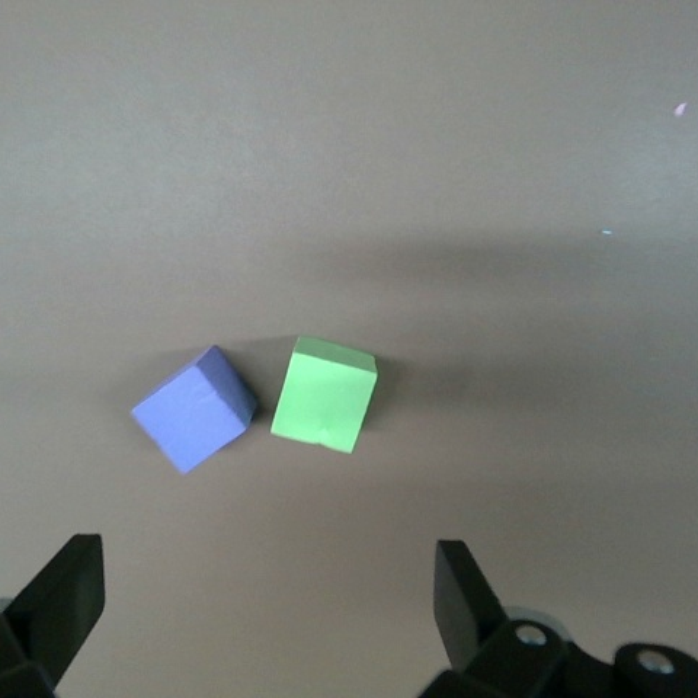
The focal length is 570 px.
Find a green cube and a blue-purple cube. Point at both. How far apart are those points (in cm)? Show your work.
Green cube: pixel (332, 378), depth ≈ 38.2 cm
Blue-purple cube: pixel (202, 406), depth ≈ 39.2 cm
Gap in the image plane ≈ 9.1 cm
Depth gap = 39.2 − 38.2 = 1.0 cm
Distance = √(gap in the image plane² + depth gap²) = √(9.1² + 1.0²) = 9.2 cm
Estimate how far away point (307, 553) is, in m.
0.483
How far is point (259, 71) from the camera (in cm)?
39.2
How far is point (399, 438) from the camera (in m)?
0.453
